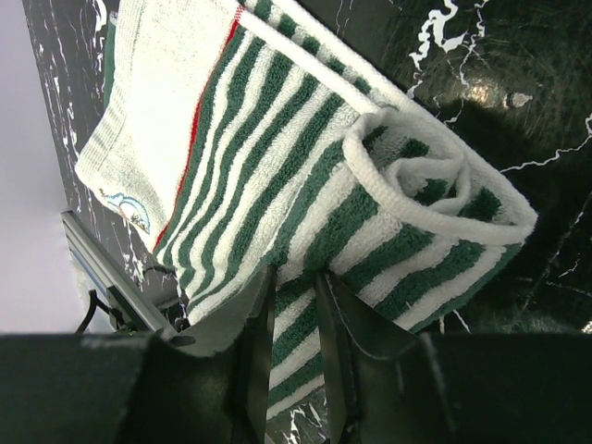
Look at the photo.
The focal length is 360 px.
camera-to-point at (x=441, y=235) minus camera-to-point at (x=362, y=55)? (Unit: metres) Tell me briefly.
My estimate is -0.026m.
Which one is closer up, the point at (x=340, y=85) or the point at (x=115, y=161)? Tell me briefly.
The point at (x=340, y=85) is closer.
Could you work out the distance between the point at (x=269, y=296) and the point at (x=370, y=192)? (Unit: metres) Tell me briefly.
I get 0.050m.
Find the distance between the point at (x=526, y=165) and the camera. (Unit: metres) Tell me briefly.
I'd estimate 0.112m.
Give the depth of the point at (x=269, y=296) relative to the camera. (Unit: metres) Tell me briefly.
I'd say 0.127m.
